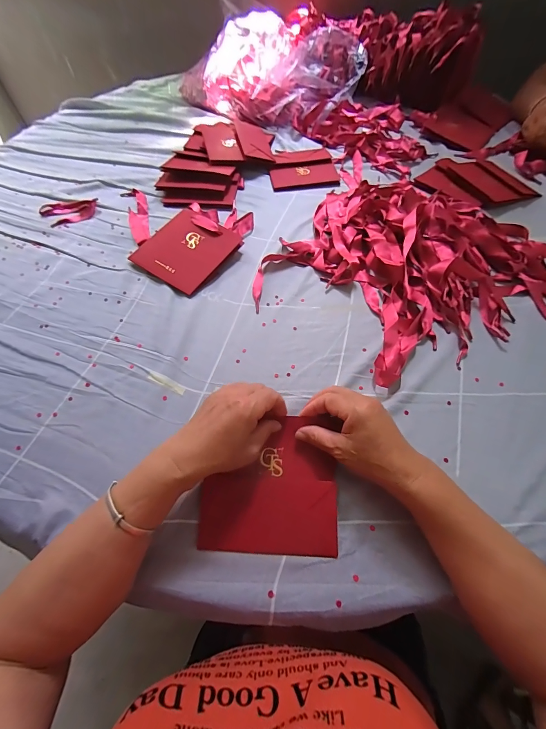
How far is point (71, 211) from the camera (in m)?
0.577
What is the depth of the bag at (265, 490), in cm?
32.9
